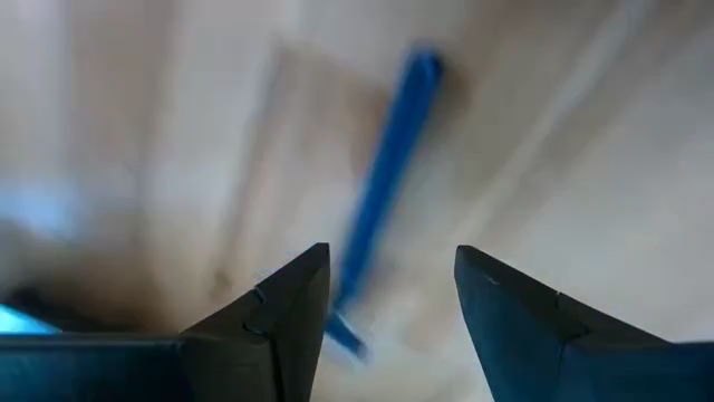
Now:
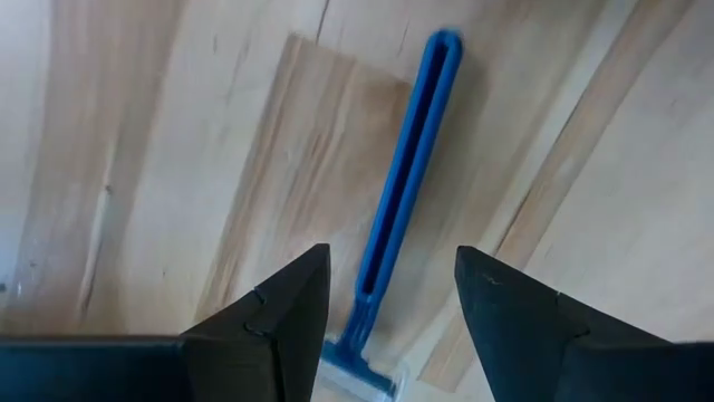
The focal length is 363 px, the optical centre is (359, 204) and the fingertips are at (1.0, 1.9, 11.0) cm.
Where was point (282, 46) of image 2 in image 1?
[273, 50]
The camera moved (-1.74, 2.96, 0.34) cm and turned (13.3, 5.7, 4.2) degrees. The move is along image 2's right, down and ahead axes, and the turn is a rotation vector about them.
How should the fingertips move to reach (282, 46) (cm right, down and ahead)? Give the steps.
Match in image 1: (273, 50)
Lens distortion: small
With the camera's turn undone = (273, 50) rotated by (-13.3, -5.7, -4.2) degrees = (233, 147)
Shift in y = 147 - 46 = 101 px
Pixels from centre = 147 - 204 = -57 px
Depth = (focal length * move down - pixels from centre * move ahead) / shift = (363 * 2.96 - (-57) * 0.34) / 101 = (1074.48 - (-19.38)) / 101 = 1093.86 / 101 = 10.8 cm
Right of the camera = (x - centre x) * depth / focal length = (282 - 359) * 10.8 / 363 = -2.3 cm
Down from the camera = (y - centre y) * depth / focal length = (46 - 204) * 10.8 / 363 = -4.7 cm
Offset = (right, down, depth) - fingertips = (-2.3, -4.7, 10.8) - (1.0, 1.9, 11.0) = (-3.3, -6.6, -0.2) cm
Between the fingers? no
